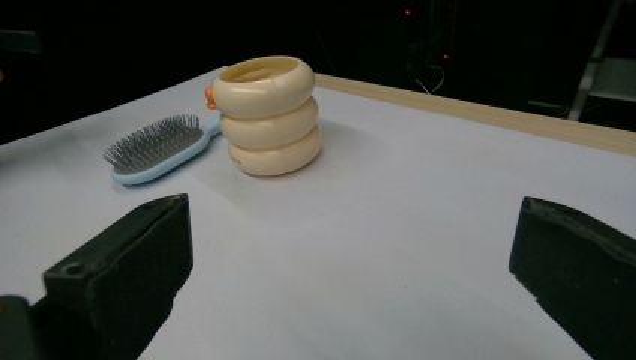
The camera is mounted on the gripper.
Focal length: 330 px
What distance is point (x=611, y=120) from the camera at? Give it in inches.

57.5 in

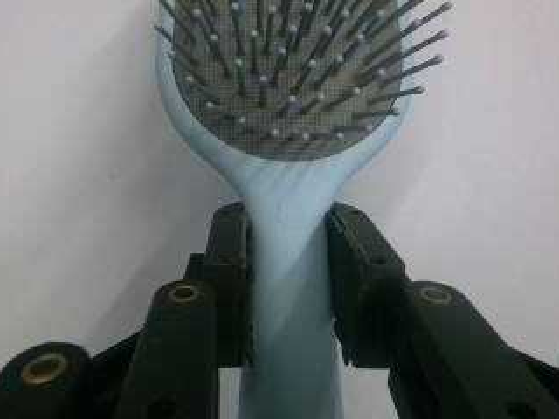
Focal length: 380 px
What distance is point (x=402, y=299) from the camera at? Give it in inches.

2.8 in

